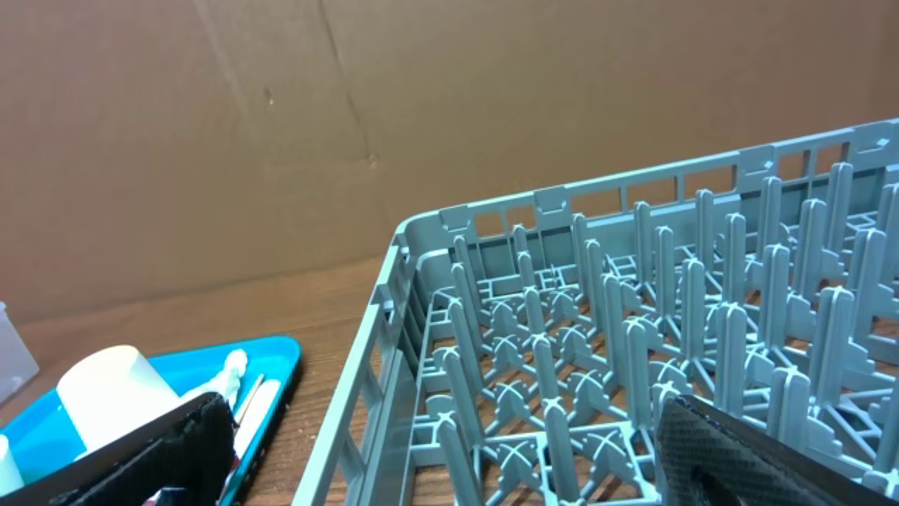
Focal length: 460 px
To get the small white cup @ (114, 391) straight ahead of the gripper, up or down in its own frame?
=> down
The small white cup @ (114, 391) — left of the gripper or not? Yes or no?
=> yes
